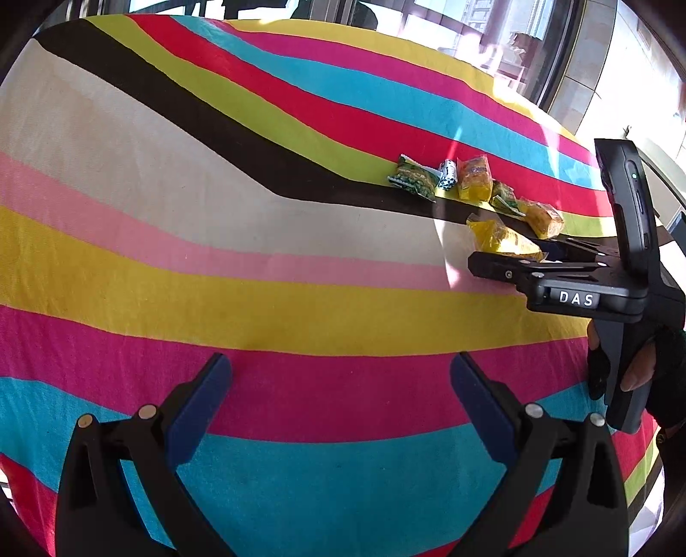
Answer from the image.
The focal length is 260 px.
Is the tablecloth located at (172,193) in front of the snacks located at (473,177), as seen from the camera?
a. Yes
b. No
a. Yes
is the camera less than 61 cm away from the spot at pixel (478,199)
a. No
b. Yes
b. Yes
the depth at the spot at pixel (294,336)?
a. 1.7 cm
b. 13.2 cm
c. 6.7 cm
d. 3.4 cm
b. 13.2 cm
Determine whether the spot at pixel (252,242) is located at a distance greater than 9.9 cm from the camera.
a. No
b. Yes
b. Yes
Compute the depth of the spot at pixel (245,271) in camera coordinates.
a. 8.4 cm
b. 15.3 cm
b. 15.3 cm
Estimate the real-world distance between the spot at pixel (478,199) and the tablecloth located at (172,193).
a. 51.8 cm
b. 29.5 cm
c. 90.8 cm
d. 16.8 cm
b. 29.5 cm
